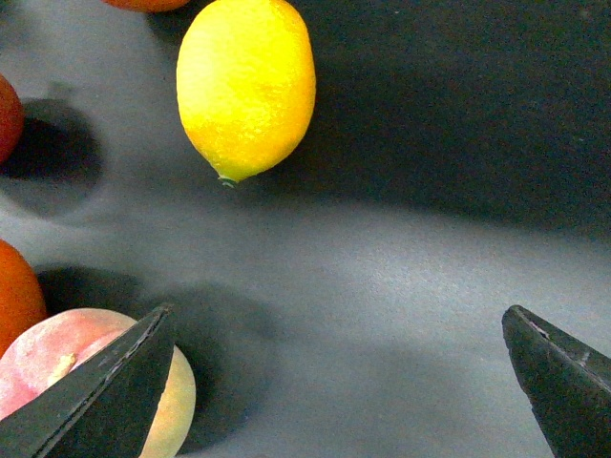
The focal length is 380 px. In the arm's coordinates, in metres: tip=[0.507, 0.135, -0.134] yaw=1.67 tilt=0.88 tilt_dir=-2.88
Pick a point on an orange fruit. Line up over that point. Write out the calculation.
Orange fruit: pixel (14, 297)
Spot straight below the gripper: (356, 342)
Offset right in the image ~ -0.159 m
Offset up in the image ~ 0.017 m
Image right, in the arm's axes = (cos(yaw), sin(yaw)) = (cos(1.67), sin(1.67)) = (-0.099, 0.995)
Image up, in the arm's axes = (-sin(yaw), cos(yaw)) = (-0.995, -0.099)
Move = offset right * image right + offset up * image up = -0.159 * (-0.099, 0.995) + 0.017 * (-0.995, -0.099) = (-0.001, -0.160) m
New position = tip + move = (0.507, 0.135) + (-0.001, -0.160) = (0.506, -0.025) m
Distance to move = sqrt((-0.001)**2 + (-0.160)**2) = 0.160 m
Lined up to begin with (within 0.02 m)? 0.160 >= 0.02, so no
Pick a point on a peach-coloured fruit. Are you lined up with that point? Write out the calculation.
Peach-coloured fruit: pixel (57, 363)
Spot straight below the gripper: (356, 342)
Offset right in the image ~ -0.111 m
Offset up in the image ~ -0.012 m
Image right, in the arm's axes = (cos(yaw), sin(yaw)) = (cos(1.67), sin(1.67)) = (-0.099, 0.995)
Image up, in the arm's axes = (-sin(yaw), cos(yaw)) = (-0.995, -0.099)
Move = offset right * image right + offset up * image up = -0.111 * (-0.099, 0.995) + (-0.012) * (-0.995, -0.099) = (0.023, -0.109) m
New position = tip + move = (0.507, 0.135) + (0.023, -0.109) = (0.530, 0.026) m
Distance to move = sqrt(0.023**2 + (-0.109)**2) = 0.111 m
Lined up (within 0.02 m)? 0.111 >= 0.02, so no
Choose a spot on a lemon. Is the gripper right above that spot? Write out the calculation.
Lemon: pixel (245, 86)
Spot straight below the gripper: (356, 342)
Offset right in the image ~ -0.038 m
Offset up in the image ~ 0.096 m
Image right, in the arm's axes = (cos(yaw), sin(yaw)) = (cos(1.67), sin(1.67)) = (-0.099, 0.995)
Image up, in the arm's axes = (-sin(yaw), cos(yaw)) = (-0.995, -0.099)
Move = offset right * image right + offset up * image up = -0.038 * (-0.099, 0.995) + 0.096 * (-0.995, -0.099) = (-0.092, -0.047) m
New position = tip + move = (0.507, 0.135) + (-0.092, -0.047) = (0.415, 0.088) m
Distance to move = sqrt((-0.092)**2 + (-0.047)**2) = 0.103 m
Lined up (within 0.02 m)? 0.103 >= 0.02, so no
